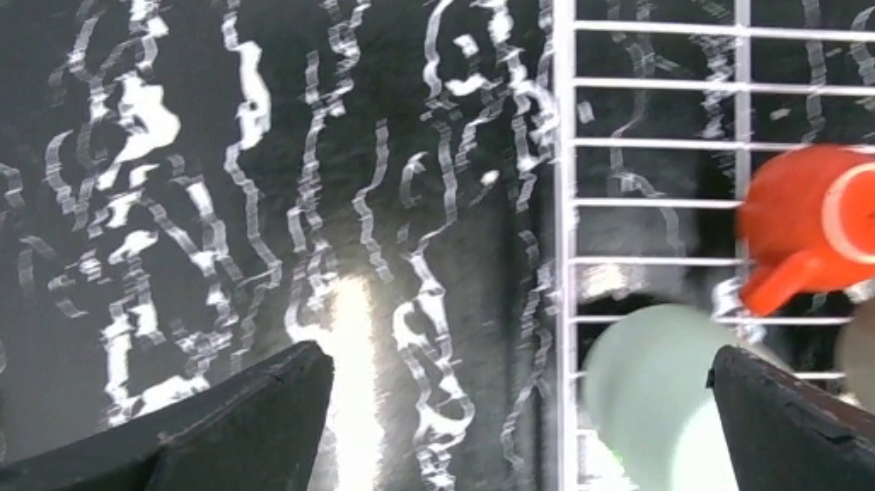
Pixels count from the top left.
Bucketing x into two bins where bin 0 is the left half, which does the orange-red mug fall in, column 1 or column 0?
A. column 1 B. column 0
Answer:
A
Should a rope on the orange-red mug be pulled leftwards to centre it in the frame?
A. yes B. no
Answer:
A
